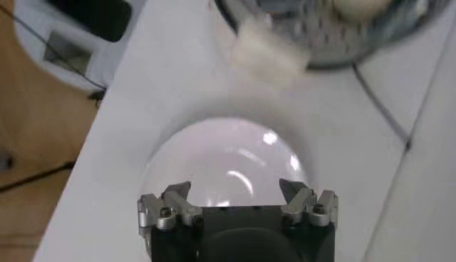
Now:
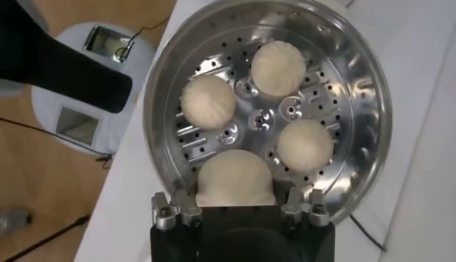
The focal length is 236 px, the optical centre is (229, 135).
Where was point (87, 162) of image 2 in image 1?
[76, 104]
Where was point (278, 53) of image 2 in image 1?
out of view
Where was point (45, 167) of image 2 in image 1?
[27, 107]
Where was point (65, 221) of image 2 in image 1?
[50, 166]
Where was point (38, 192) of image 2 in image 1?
[19, 134]
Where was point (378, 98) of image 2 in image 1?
out of view
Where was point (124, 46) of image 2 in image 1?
out of view
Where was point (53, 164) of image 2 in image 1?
[36, 104]
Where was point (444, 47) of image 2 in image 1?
out of view
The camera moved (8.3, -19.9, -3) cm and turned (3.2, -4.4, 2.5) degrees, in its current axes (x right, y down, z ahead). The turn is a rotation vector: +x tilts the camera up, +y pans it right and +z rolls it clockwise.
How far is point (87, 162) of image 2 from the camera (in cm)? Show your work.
Match in image 1: (76, 104)
Lens distortion: small
With the camera's turn undone = (76, 104) rotated by (-3.2, 4.4, -2.5) degrees = (100, 124)
Disparity in y = 124 - 162 = -38 px
Pixels from centre = 124 - 135 = -11 px
Depth = (focal length * move down - pixels from centre * move ahead) / disparity = (236 * (-19.9) - (-11) * (-3)) / (-38) = (-4696.4 - 33) / (-38) = -4729.4 / (-38) = 124.5 cm
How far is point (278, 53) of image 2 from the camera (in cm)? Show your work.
Match in image 1: out of view, so can't triangulate
Depth by eye ~ 30.7 cm
